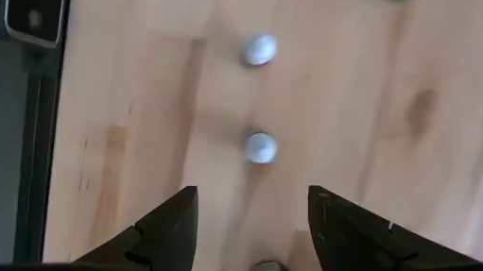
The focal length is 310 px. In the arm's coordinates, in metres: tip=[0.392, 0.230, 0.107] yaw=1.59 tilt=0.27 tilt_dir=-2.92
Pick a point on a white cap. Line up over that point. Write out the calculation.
White cap: at (261, 143)
Spot straight below the gripper: (250, 157)
Gap right in the image ≈ 0.005 m
Gap up in the image ≈ 0.013 m
Image right, in the arm's axes = (cos(yaw), sin(yaw)) = (cos(1.59), sin(1.59)) = (-0.019, 1.000)
Image up, in the arm's axes = (-sin(yaw), cos(yaw)) = (-1.000, -0.019)
Move = gap right × image right + gap up × image up = 0.005 × (-0.019, 1.000) + 0.013 × (-1.000, -0.019) = (-0.013, 0.005) m
New position = tip + move = (0.392, 0.230) + (-0.013, 0.005) = (0.379, 0.235) m
Length of the move = √((-0.013)² + 0.005²) = 0.014 m
Lined up before the move (within 0.02 m)? 0.014 < 0.02, so yes
